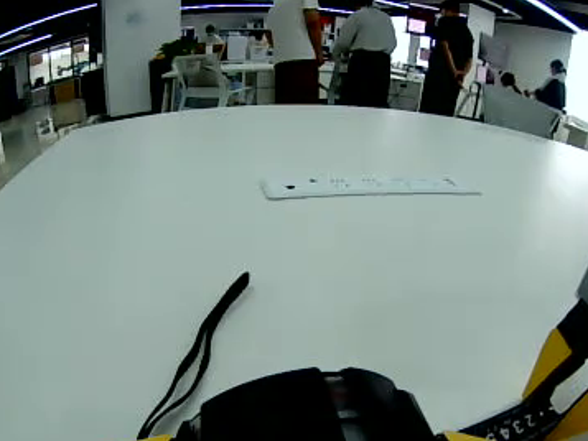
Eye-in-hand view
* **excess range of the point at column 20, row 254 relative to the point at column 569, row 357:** 14.4 centimetres
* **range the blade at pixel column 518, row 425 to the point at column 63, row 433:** 24.5 centimetres
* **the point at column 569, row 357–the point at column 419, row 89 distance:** 344.8 centimetres
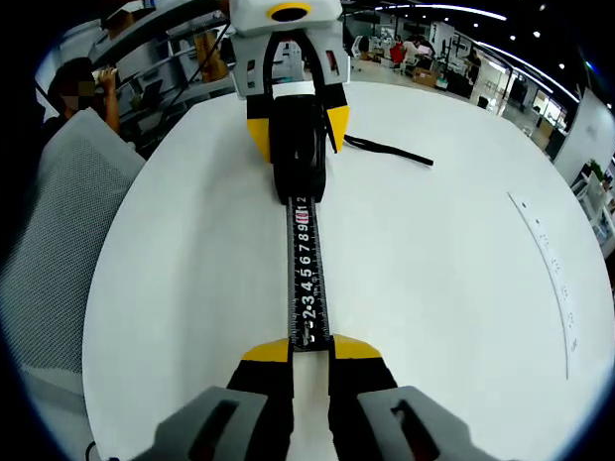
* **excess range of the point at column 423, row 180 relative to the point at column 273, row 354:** 12.5 centimetres
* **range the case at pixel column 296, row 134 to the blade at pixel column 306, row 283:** 11.0 centimetres
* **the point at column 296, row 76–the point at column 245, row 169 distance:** 84.4 centimetres
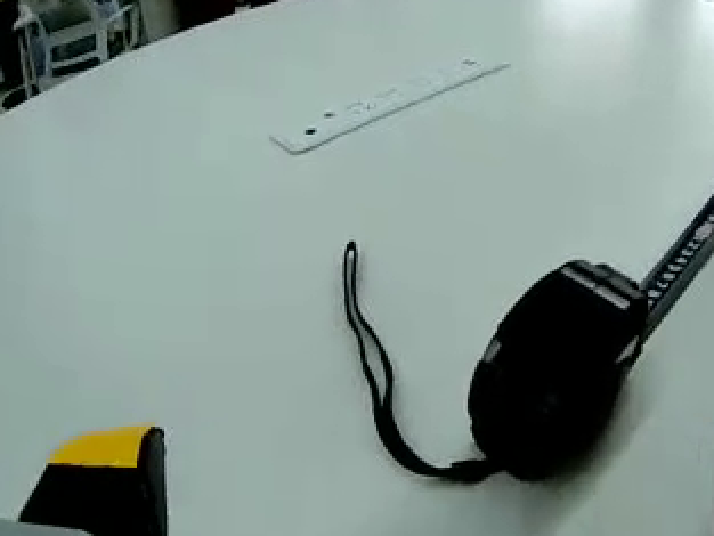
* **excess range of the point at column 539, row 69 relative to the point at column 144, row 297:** 20.2 centimetres
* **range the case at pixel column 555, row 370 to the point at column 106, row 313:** 28.5 centimetres
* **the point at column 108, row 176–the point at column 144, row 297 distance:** 19.8 centimetres
